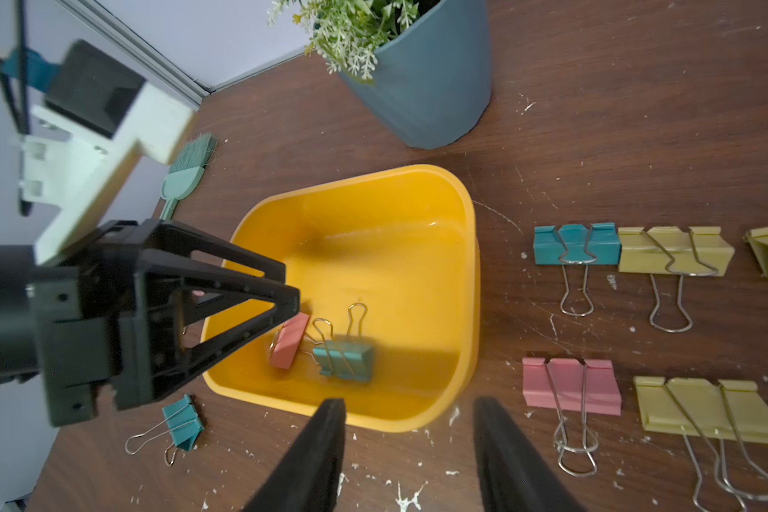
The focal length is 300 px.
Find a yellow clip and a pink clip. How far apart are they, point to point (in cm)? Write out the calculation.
Yellow clip: at (662, 249), depth ~ 18.0 cm
Pink clip: at (566, 370), depth ~ 19.1 cm
Gap across the image ~ 8.7 cm
Depth gap = 19.1 - 18.0 = 1.1 cm
Total distance = sqrt(gap across the image**2 + depth gap**2) = sqrt(8.7**2 + 1.1**2) = 8.8 cm
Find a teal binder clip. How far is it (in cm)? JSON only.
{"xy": [572, 244], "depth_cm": 20.7}
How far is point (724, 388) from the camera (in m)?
0.16
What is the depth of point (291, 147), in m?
0.44
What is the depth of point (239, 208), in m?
0.45
